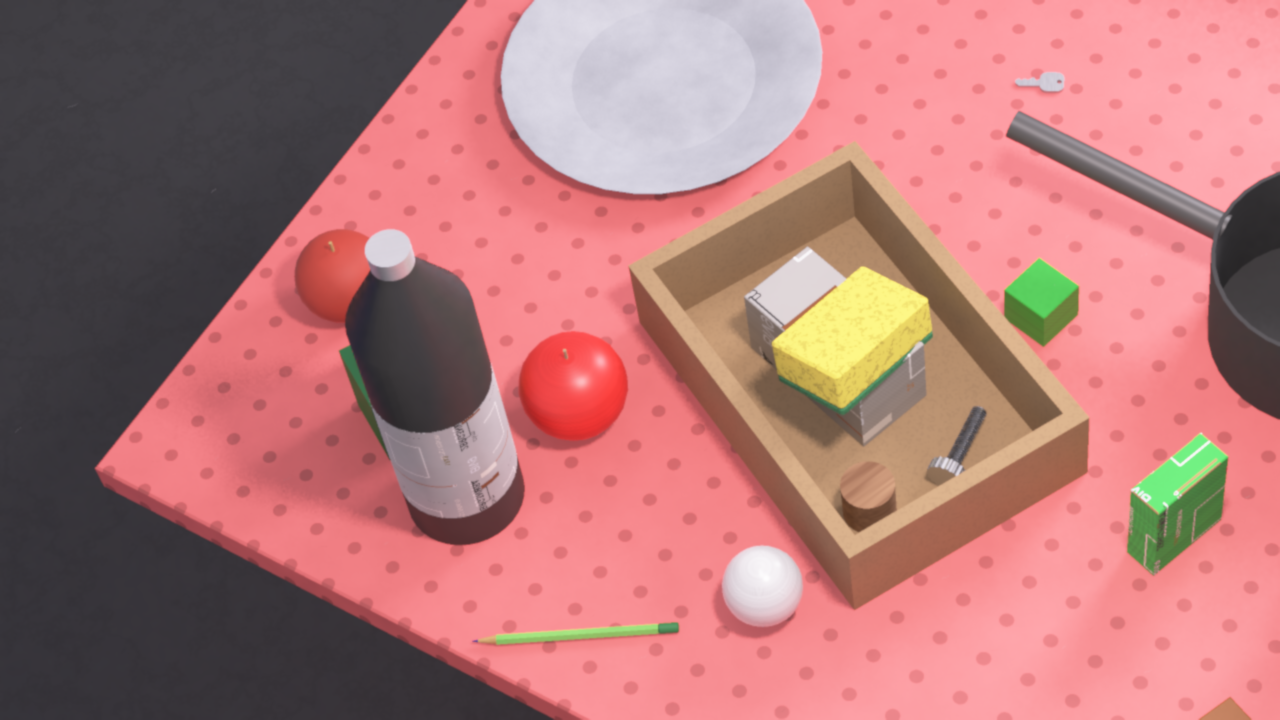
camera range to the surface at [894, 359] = 2.0m
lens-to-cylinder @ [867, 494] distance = 2.0m
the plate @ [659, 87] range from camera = 2.3m
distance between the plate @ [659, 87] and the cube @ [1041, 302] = 0.4m
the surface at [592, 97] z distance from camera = 2.3m
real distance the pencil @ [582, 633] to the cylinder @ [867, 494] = 0.2m
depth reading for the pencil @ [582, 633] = 2.0m
